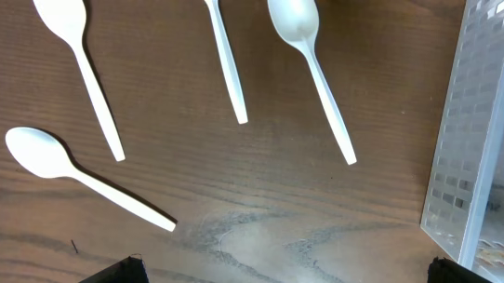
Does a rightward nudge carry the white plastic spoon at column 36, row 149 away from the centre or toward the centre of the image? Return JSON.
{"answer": "toward the centre"}
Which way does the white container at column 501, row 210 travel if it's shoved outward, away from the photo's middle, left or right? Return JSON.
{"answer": "right"}
